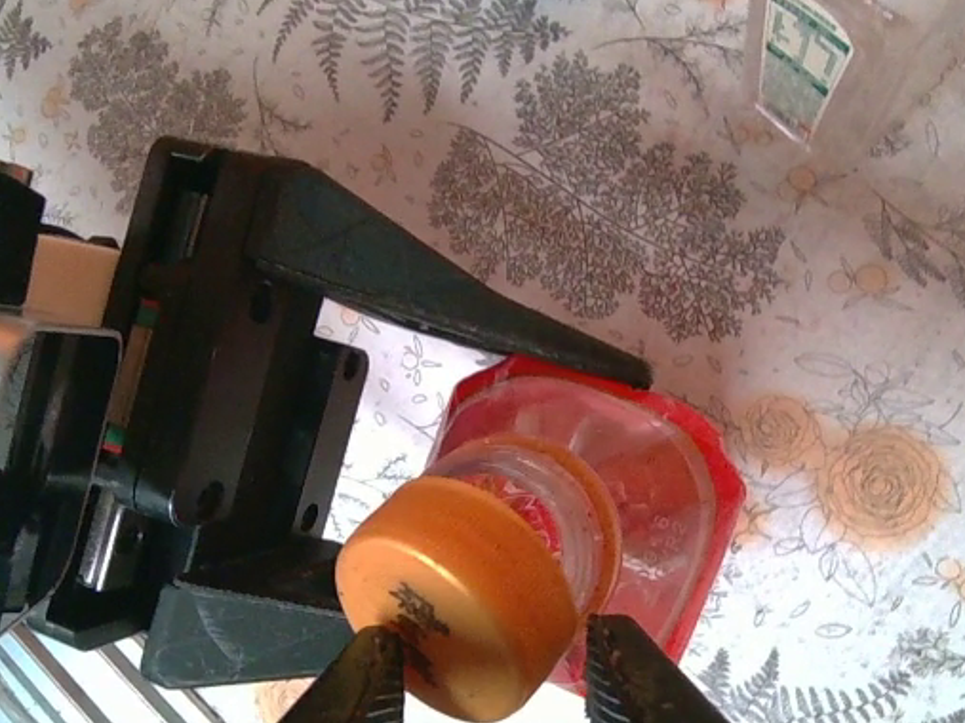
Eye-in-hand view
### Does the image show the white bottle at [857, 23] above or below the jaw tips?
above

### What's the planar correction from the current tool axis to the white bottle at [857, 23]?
right 10.1 cm, up 7.5 cm

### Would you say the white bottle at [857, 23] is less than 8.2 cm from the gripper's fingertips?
nope

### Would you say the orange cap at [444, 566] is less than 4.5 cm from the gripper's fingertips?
yep

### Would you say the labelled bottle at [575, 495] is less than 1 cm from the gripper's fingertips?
nope

